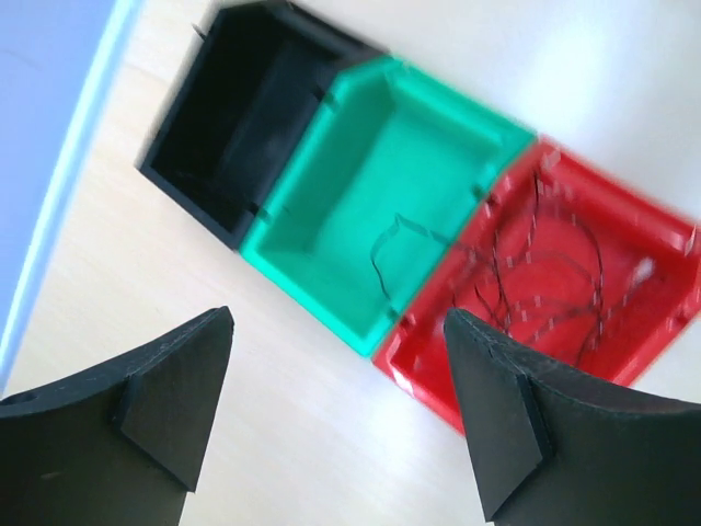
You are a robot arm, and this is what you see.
Find: distance between gripper tips and the red bin located at (630, 197). Give it in centimeters. Format: JSON

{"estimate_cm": 20}

